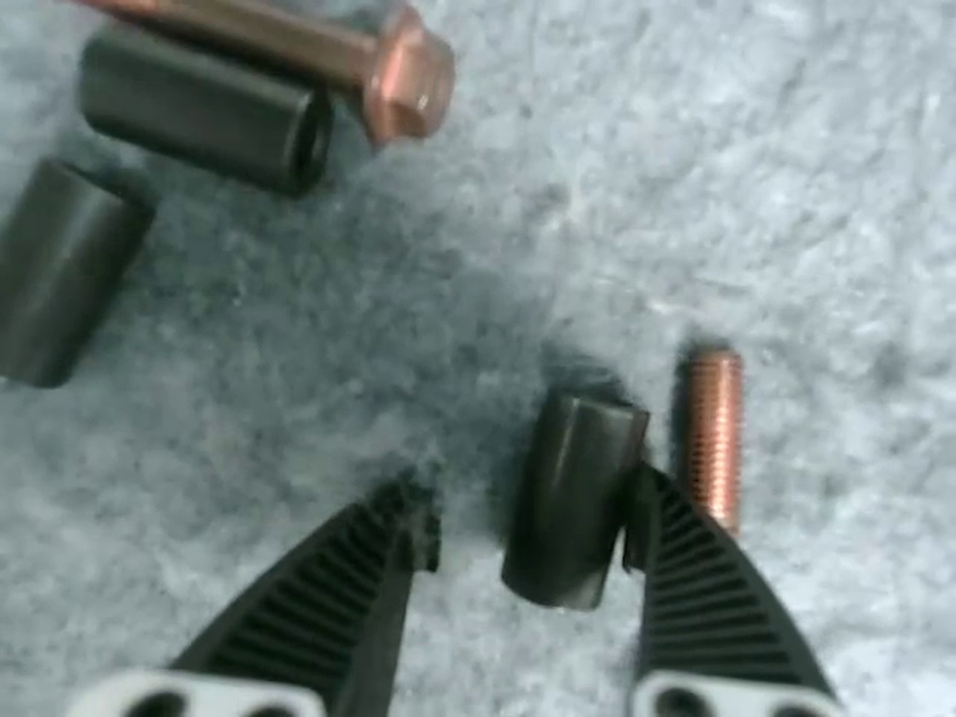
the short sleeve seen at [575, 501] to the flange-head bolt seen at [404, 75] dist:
6.9 cm.
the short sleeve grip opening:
1.7 cm.
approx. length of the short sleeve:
3.3 cm.
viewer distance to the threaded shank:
11.4 cm.
